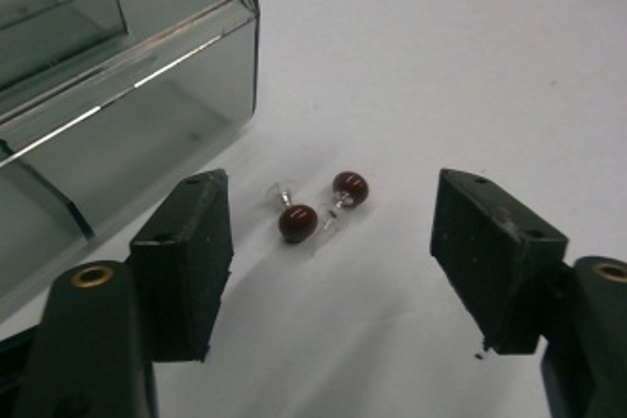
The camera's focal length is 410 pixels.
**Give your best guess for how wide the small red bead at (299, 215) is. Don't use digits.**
Ten millimetres.

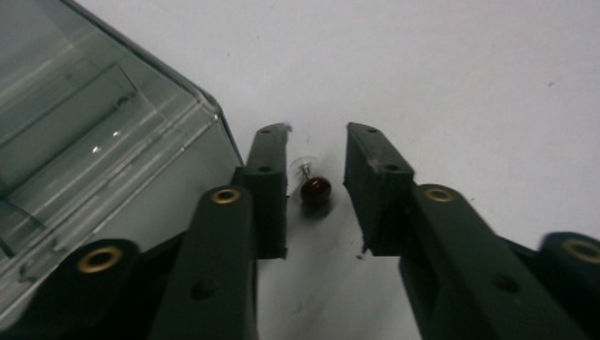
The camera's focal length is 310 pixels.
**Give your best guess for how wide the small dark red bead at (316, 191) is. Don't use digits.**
Eleven millimetres.

